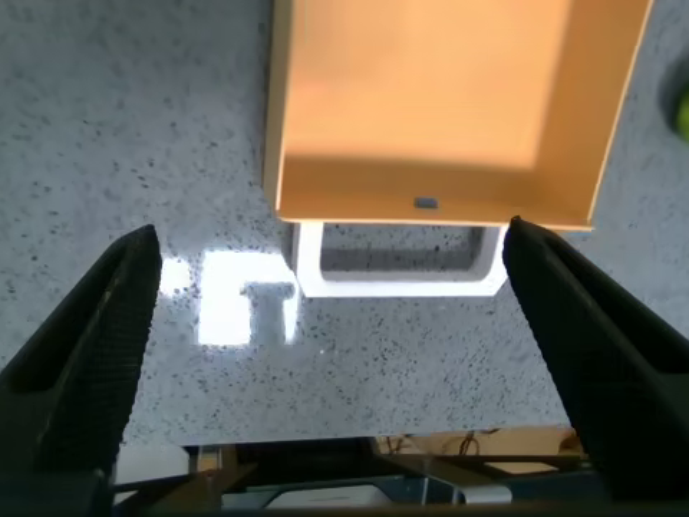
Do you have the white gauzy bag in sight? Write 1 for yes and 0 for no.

0

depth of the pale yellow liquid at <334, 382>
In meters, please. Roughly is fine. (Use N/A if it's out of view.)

N/A

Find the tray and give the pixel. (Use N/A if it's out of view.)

<448, 101>

